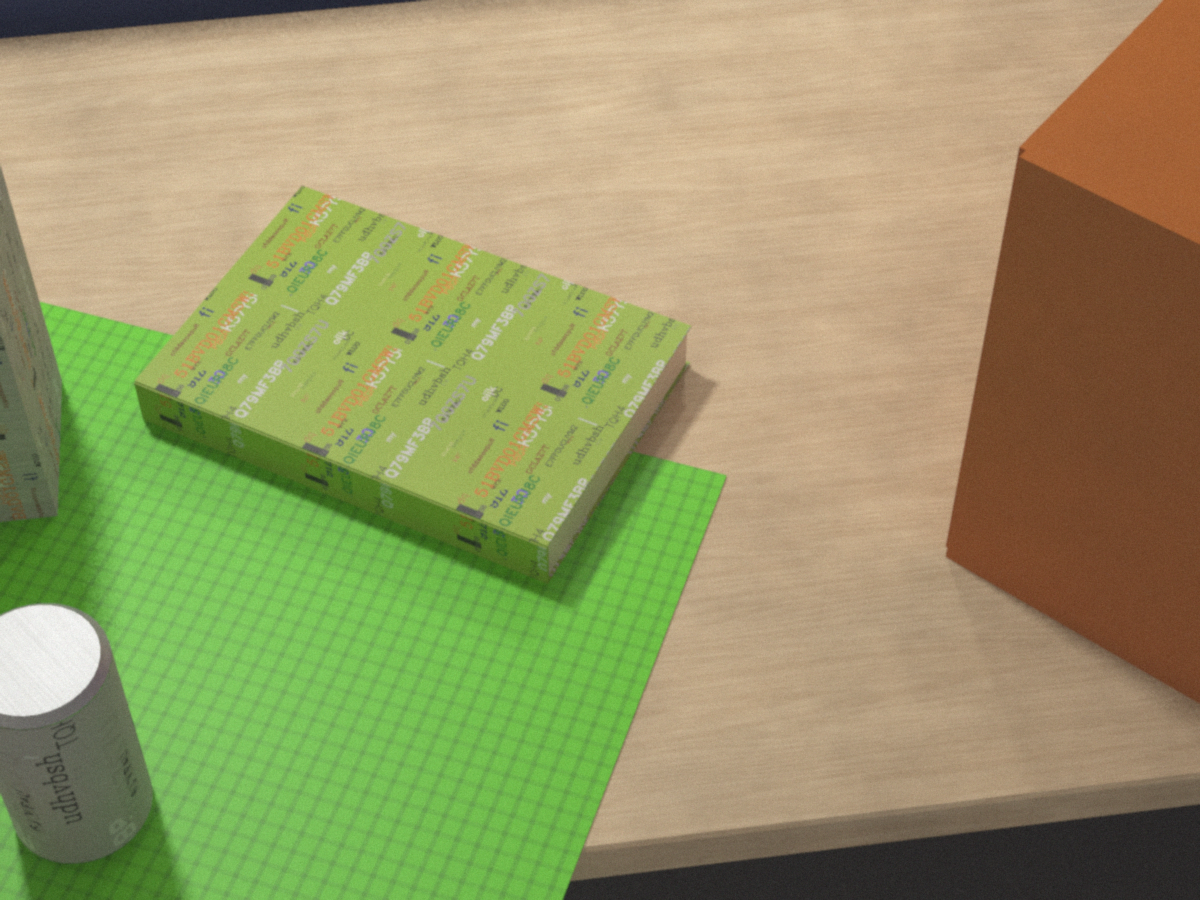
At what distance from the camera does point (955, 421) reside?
47.74 inches

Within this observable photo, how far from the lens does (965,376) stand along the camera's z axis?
4.047 feet

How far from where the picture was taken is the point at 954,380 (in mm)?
1232

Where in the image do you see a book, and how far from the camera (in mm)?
[419, 379], 1192 mm

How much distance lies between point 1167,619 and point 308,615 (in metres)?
0.42

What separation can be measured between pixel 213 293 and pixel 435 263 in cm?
12.4

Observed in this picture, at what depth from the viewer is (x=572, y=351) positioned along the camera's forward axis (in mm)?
1204

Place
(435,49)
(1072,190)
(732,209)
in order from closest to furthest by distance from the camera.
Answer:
(1072,190)
(732,209)
(435,49)

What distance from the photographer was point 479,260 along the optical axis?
124.9 centimetres

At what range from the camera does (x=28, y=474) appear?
114.4cm

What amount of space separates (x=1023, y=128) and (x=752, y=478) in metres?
0.33

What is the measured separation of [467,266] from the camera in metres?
1.25

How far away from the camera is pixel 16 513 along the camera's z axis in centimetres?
116.6

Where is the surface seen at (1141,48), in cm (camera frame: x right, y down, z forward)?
(23.9, -17.7, 98.6)

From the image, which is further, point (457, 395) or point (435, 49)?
point (435, 49)

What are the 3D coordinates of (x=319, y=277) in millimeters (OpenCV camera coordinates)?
(-156, -96, 1241)

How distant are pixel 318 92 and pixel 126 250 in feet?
0.56

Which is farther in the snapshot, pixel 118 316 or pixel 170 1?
pixel 170 1
